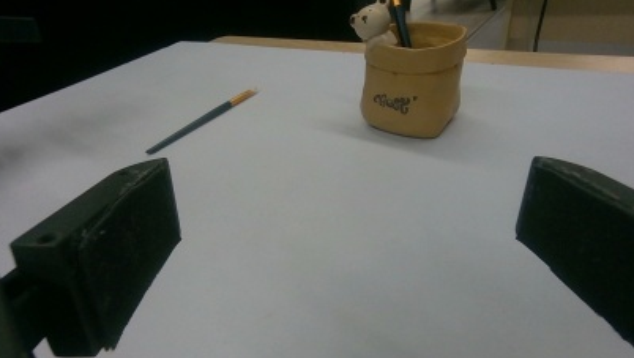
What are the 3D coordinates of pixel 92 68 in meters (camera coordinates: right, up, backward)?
(-0.740, 0.364, -1.130)

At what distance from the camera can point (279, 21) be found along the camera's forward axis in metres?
1.561

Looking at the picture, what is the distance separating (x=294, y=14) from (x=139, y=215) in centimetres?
160.7

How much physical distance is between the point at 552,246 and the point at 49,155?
0.472m

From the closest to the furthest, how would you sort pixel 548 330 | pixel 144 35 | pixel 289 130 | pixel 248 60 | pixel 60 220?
pixel 60 220
pixel 548 330
pixel 289 130
pixel 248 60
pixel 144 35

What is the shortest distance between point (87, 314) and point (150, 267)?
0.018 metres

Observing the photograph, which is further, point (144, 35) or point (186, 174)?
point (144, 35)

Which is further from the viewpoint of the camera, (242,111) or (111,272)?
(242,111)

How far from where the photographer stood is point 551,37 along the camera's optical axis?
130.4cm

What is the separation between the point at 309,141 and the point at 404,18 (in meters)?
0.134

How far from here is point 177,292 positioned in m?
0.205

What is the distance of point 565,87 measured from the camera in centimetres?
31.5

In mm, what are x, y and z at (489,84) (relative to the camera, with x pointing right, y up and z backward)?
(177, 97, -346)

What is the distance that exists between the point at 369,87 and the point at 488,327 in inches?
7.89

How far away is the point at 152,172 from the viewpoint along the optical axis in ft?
0.261

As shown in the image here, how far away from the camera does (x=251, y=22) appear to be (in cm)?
158.0

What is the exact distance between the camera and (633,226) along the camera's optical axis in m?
0.060

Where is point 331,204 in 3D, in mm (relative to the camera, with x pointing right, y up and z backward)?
(11, -18, -242)

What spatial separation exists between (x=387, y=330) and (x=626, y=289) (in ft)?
0.377

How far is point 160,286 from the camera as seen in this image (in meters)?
0.211

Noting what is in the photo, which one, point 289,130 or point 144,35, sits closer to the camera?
point 289,130

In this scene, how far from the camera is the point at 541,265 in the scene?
0.566ft

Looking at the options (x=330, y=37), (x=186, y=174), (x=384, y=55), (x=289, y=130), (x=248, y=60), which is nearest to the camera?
(x=384, y=55)
